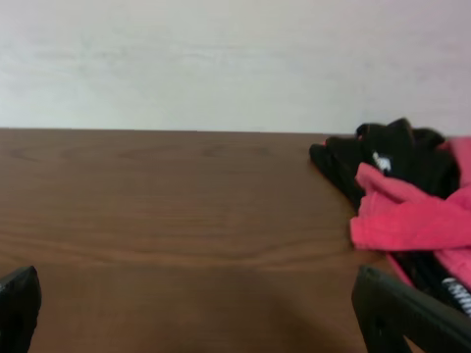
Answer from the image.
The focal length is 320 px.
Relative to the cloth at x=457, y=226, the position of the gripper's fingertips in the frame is lower.
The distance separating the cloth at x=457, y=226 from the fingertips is 307 millimeters.
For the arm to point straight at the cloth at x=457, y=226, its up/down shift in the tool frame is 90 millimeters down.
